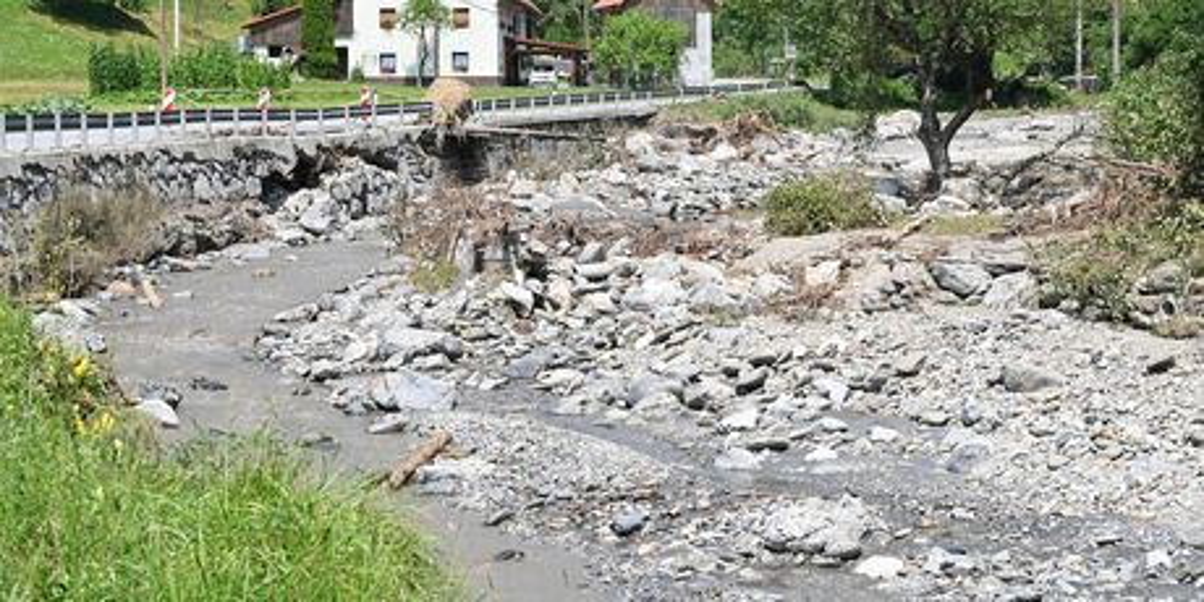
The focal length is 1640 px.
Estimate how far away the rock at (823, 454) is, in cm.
1751.6
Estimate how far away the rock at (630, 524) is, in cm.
1489.8
